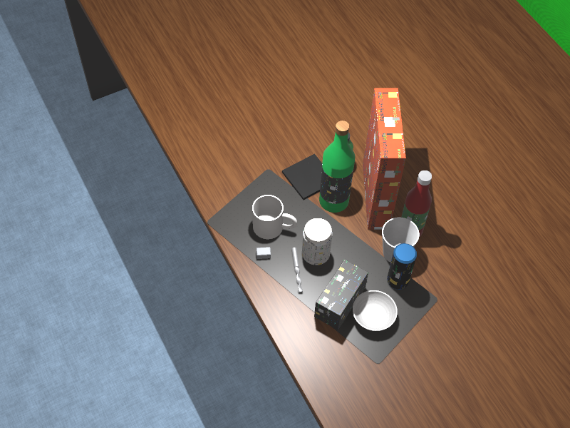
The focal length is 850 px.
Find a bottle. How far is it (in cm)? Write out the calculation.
Position in the image: (419, 201)
Edge pixels: (406, 198), (429, 205)
Apparent size = √((429 − 406)² + (205 − 198)²) = 24 px
Physical size ≈ 5.6 cm
Depth = focal length × physical size ÷ apparent size = 850 × 5.6 ÷ 24 = 198.3 cm
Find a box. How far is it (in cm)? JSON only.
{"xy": [383, 158], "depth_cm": 185.3}
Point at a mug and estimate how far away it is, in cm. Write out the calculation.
Position in the image: (269, 217)
Edge pixels: (260, 196), (279, 234)
Apparent size = √((279 − 260)² + (234 − 196)²) = 42 px
Physical size ≈ 10.5 cm
Depth = focal length × physical size ÷ apparent size = 850 × 10.5 ÷ 42 = 212.5 cm
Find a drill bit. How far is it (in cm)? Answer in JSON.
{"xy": [296, 269], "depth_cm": 203.2}
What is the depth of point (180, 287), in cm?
272.8
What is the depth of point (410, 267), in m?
1.927
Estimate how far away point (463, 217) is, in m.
2.128
